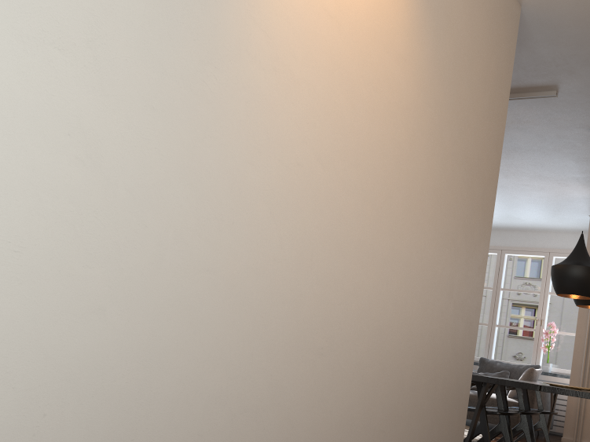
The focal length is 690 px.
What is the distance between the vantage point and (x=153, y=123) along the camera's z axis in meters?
1.81

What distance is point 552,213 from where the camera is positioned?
8669 millimetres

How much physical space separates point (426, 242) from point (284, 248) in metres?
1.07

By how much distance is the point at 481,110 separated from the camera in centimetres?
361

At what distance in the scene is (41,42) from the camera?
1.55m

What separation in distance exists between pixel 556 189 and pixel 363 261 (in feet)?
18.2

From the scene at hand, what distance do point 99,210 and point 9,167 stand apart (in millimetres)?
238

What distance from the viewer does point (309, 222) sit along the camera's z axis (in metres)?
2.38

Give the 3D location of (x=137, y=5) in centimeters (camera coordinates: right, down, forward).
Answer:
(-38, -51, 177)

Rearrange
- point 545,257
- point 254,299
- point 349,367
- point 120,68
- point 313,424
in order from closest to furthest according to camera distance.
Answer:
point 120,68, point 254,299, point 313,424, point 349,367, point 545,257

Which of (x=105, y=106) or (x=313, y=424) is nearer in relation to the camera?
(x=105, y=106)

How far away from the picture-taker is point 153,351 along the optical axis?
5.95ft

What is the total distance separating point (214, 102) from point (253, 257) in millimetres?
472

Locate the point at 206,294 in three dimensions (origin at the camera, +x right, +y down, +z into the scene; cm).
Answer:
(-25, 21, 197)

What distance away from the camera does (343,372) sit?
2.59 meters

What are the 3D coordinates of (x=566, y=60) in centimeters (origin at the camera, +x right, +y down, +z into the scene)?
(176, -104, 456)

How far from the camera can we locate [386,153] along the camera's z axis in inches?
110

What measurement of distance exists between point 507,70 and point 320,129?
191cm

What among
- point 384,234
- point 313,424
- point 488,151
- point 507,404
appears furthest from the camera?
point 507,404

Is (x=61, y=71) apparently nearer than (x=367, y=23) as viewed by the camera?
Yes

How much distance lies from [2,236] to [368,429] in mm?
1769

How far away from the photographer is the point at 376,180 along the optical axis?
275cm

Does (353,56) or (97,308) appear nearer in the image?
(97,308)
